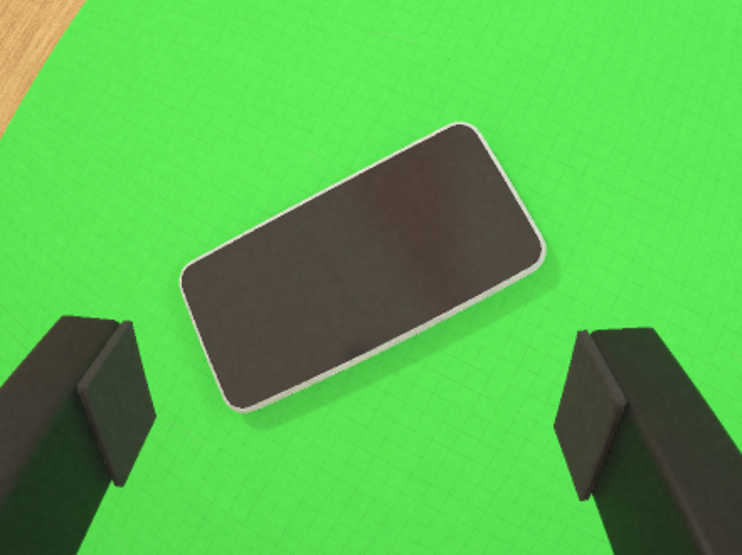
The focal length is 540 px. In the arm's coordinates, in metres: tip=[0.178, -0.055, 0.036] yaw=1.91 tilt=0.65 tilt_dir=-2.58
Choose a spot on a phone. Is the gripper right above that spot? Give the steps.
Phone: pixel (359, 268)
Spot straight below the gripper: (414, 365)
Offset right in the picture ≈ -0.021 m
Offset up in the picture ≈ 0.037 m
Picture right, in the arm's axes = (cos(yaw), sin(yaw)) = (cos(1.91), sin(1.91)) = (-0.333, 0.943)
Picture up, in the arm's axes = (-sin(yaw), cos(yaw)) = (-0.943, -0.333)
Move = offset right × picture right + offset up × picture up = -0.021 × (-0.333, 0.943) + 0.037 × (-0.943, -0.333) = (-0.028, -0.032) m
Target = tip + move = (0.178, -0.055) + (-0.028, -0.032) = (0.150, -0.087) m
Length of the move = √((-0.028)² + (-0.032)²) = 0.043 m
Lined up (within 0.02 m)? 0.043 ≥ 0.02, so no
